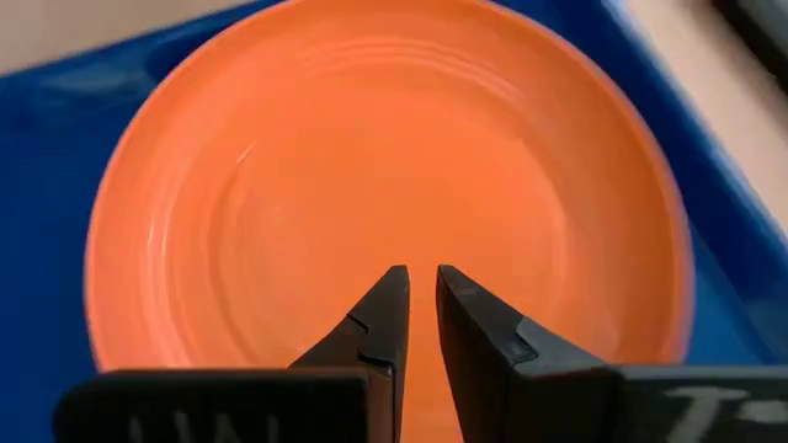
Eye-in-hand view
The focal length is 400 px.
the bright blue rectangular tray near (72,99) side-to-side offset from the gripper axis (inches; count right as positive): -7.3
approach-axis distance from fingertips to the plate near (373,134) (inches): 4.5
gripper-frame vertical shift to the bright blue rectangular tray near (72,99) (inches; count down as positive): -1.6
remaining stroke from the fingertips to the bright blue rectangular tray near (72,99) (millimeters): 129
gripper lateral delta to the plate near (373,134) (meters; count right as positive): -0.021
